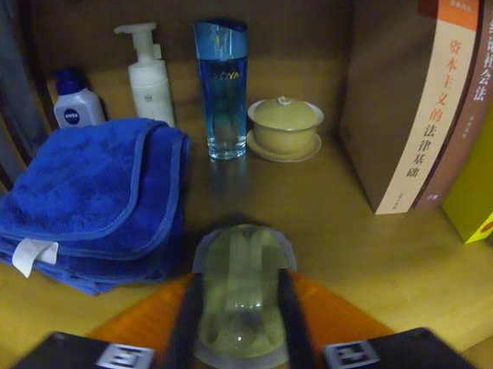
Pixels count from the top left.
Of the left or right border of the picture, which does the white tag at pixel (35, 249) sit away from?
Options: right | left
right
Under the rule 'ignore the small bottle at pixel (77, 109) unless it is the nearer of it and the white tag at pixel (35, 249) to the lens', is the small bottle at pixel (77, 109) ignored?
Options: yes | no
yes
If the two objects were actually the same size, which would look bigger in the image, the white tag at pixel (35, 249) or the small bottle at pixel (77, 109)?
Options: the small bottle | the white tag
the white tag
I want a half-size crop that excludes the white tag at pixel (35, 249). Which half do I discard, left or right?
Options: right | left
left
